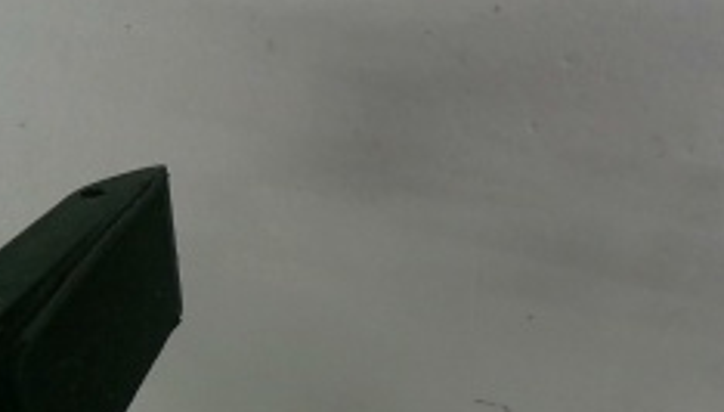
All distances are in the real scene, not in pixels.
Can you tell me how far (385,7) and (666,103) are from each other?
0.052 metres

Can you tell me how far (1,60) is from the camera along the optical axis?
0.473 feet

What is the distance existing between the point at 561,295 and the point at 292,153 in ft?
0.189

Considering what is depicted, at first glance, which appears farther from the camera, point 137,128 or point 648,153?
point 137,128

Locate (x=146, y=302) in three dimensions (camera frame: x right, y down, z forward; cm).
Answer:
(-2.8, 1.2, 9.0)

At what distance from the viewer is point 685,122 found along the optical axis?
0.362 feet

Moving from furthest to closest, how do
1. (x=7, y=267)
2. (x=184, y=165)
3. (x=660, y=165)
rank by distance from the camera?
(x=184, y=165) → (x=660, y=165) → (x=7, y=267)

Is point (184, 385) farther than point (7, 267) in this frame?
Yes

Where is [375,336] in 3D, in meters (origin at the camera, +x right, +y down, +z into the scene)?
(0.003, 0.026, 0.137)

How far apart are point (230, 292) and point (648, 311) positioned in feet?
0.270

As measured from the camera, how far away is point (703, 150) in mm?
111

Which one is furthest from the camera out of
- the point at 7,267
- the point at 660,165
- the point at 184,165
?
the point at 184,165

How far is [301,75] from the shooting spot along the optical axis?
0.417 ft

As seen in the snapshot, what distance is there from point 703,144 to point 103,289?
0.312 ft

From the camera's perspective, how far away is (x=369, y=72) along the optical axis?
0.123m

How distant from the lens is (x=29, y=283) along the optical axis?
0.068 metres

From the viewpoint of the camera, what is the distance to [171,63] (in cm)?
13.4

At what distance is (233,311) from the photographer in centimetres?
14.4

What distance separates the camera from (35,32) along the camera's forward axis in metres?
0.140

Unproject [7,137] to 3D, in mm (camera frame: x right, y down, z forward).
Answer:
(-76, -15, 148)

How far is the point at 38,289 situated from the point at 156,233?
26 millimetres

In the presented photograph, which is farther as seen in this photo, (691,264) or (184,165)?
(184,165)

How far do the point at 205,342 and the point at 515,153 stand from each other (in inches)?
3.03
